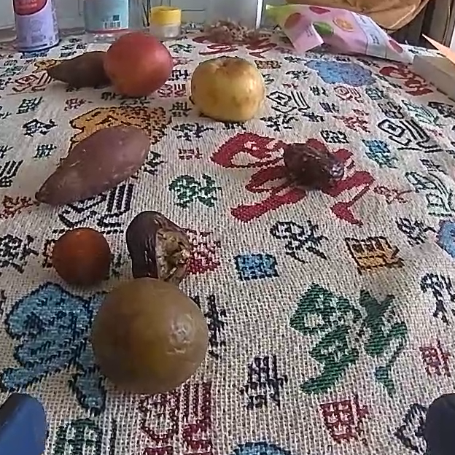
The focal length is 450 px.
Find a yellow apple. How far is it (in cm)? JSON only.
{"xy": [228, 89], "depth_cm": 36.0}
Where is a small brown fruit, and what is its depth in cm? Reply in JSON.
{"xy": [81, 257], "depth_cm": 22.3}
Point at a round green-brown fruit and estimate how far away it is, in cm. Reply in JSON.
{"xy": [150, 335], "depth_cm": 16.7}
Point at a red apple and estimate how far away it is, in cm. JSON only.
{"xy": [139, 63], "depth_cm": 39.0}
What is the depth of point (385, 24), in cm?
172.7
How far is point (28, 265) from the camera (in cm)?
24.5
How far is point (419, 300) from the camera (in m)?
0.237
